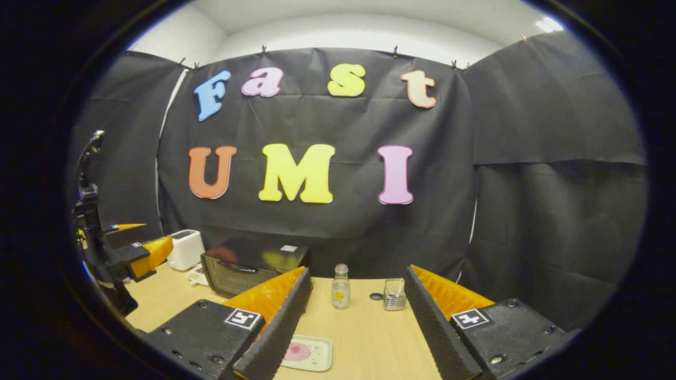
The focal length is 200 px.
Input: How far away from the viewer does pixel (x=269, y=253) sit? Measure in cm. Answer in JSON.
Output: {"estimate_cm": 59.0}
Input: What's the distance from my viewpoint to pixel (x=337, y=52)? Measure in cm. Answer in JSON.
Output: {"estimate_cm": 93.4}
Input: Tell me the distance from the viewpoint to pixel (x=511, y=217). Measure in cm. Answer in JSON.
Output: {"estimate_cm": 57.3}
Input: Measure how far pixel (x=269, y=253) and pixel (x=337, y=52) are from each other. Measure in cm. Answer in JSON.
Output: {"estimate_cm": 127.8}
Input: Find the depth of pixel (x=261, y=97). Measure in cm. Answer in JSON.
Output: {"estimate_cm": 91.8}
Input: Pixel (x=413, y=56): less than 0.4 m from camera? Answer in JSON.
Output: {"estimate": false}
